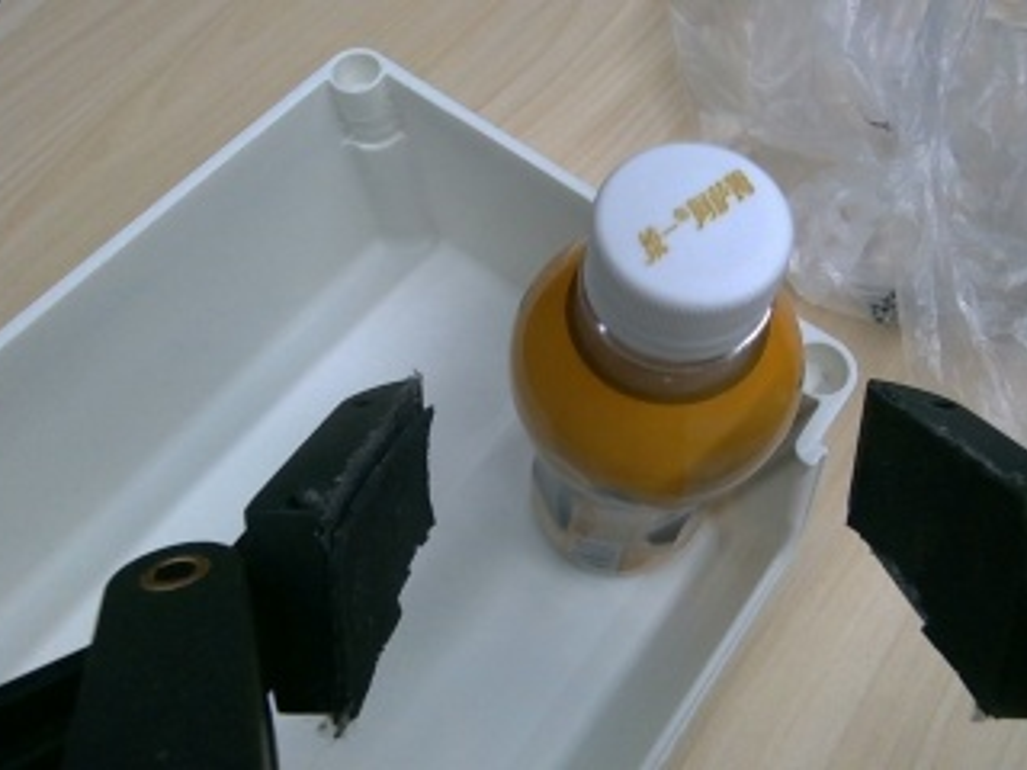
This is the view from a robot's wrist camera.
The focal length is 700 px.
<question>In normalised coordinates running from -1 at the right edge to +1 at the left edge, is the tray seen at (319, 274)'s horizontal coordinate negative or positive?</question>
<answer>Positive.</answer>
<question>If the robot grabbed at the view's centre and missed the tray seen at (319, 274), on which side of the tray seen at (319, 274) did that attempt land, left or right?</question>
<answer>Right.</answer>
